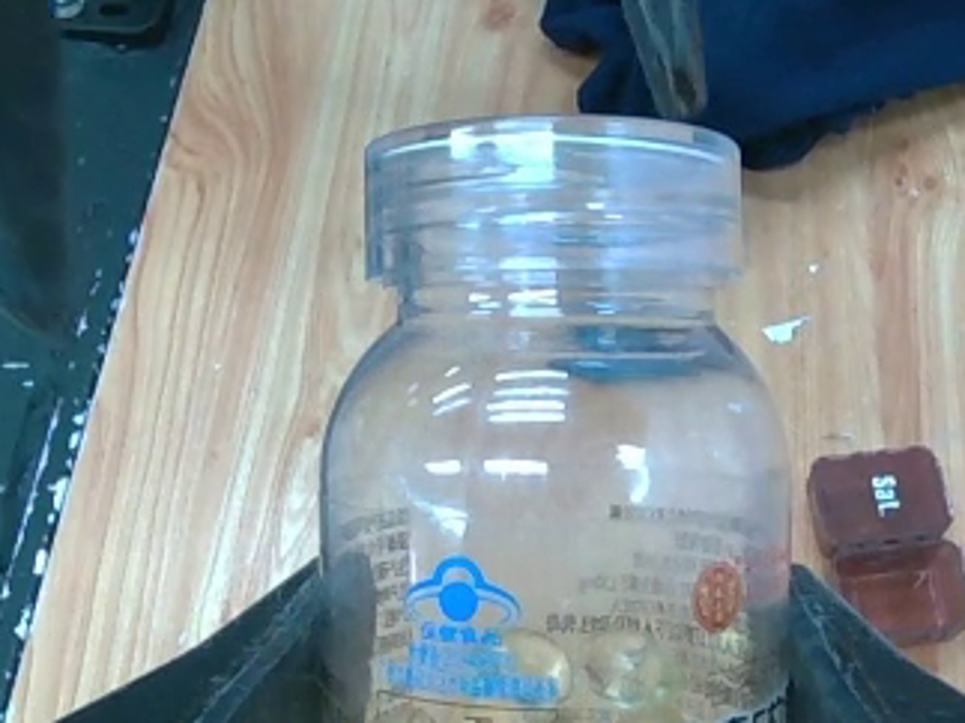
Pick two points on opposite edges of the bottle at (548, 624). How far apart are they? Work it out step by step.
Physical size ≈ 4.5 cm
Endpoints: (330, 624), (784, 624)
Size in pixels = 784 − 330 = 454 px
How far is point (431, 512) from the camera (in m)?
0.106
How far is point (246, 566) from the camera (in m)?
0.356
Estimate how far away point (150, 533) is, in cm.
36.0
